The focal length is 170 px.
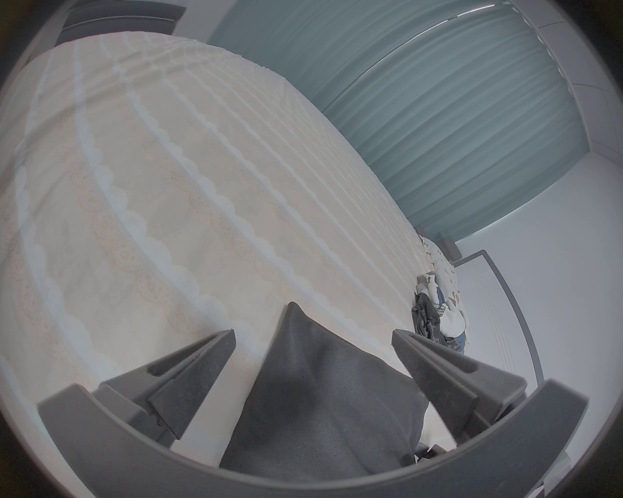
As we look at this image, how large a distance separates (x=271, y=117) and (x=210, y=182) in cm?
29.8

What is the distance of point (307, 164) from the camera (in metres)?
0.331

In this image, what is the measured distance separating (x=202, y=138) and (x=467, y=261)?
1.730 m

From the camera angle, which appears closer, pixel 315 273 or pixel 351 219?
pixel 315 273

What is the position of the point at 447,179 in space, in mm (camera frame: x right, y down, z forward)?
(1138, -586, 1133)

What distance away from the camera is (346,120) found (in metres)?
1.163

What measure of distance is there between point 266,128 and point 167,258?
305 millimetres

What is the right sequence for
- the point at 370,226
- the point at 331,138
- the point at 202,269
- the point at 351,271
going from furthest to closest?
1. the point at 331,138
2. the point at 370,226
3. the point at 351,271
4. the point at 202,269

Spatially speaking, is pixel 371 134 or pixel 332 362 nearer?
pixel 332 362

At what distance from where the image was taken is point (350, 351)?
0.533 ft

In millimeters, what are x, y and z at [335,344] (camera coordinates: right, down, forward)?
(24, 95, 156)

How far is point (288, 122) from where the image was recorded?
0.386 metres

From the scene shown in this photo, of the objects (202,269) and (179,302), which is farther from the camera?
(202,269)

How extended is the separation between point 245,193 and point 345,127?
4.663ft

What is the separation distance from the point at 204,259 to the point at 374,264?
0.986 feet

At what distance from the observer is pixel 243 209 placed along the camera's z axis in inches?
6.58

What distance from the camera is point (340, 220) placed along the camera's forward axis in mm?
311

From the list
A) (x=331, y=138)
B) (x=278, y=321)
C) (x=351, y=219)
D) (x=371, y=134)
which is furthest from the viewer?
(x=371, y=134)

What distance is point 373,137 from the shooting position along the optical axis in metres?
1.179

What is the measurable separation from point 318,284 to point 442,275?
99.7cm

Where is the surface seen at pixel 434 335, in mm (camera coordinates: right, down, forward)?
(295, 209, 328)

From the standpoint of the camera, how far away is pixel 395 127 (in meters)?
1.076

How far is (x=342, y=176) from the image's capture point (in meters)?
0.463
